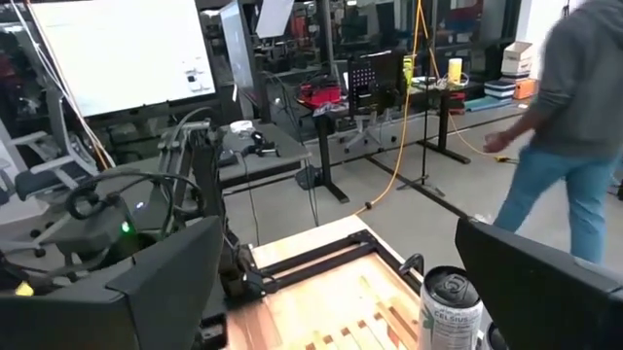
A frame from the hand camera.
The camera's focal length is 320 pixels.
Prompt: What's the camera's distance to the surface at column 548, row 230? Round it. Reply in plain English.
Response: The picture puts the surface at column 548, row 230 at a depth of 2.1 m.

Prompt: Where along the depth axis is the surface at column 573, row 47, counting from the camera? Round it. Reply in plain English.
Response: The camera depth at the surface at column 573, row 47 is 1.2 m.

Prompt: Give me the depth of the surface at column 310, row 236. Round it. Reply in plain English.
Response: The surface at column 310, row 236 lies at roughly 0.9 m from the camera.

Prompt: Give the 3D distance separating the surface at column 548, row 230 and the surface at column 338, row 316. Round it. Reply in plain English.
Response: The Euclidean distance from the surface at column 548, row 230 to the surface at column 338, row 316 measures 2.1 m.

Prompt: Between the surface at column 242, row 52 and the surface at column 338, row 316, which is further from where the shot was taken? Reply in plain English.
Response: Between the surface at column 338, row 316 and the surface at column 242, row 52, the more distant from the lens is the surface at column 242, row 52.

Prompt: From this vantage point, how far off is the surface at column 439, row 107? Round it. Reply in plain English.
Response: The picture puts the surface at column 439, row 107 at a depth of 3.6 m.

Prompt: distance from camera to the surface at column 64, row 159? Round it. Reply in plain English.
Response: The distance from the camera to the surface at column 64, row 159 comes out to 2.3 m.

